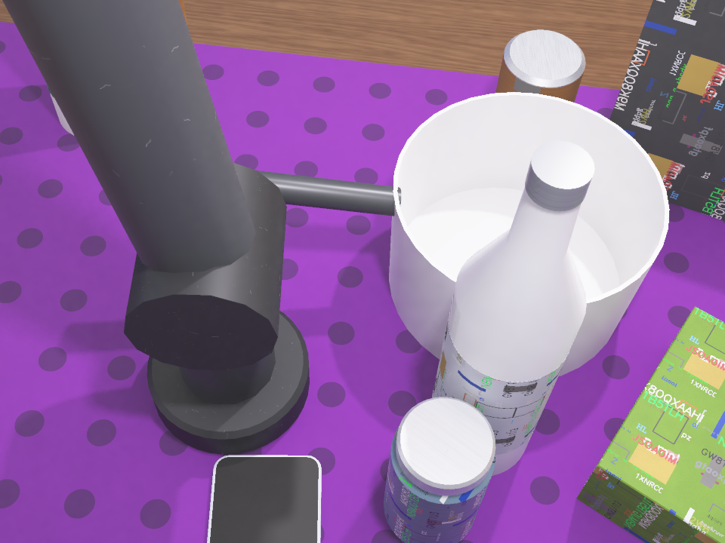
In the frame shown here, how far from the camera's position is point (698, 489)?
59.4cm

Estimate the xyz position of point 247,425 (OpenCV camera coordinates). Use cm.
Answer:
(-8.1, 10.8, 63.9)

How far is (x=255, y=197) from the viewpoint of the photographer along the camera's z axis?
552mm

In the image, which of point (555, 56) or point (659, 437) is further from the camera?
point (555, 56)

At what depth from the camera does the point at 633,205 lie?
2.348ft

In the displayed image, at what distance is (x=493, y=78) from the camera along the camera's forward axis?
0.889 meters

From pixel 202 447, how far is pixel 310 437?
0.079 metres

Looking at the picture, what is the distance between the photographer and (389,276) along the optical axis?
0.747 m

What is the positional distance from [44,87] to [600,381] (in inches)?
22.56

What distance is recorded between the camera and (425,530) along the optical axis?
59.0 cm

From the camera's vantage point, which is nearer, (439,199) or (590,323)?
(590,323)

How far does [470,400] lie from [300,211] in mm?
284

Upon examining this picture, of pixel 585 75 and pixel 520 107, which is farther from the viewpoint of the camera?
pixel 585 75

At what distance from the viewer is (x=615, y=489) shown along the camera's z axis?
0.608 meters

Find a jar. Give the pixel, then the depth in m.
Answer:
(438, 471), 0.537 m

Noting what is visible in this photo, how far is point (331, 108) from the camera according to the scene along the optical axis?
2.821ft

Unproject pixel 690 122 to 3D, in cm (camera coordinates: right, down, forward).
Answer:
(26.3, -11.9, 73.0)

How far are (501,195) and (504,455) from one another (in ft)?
0.850
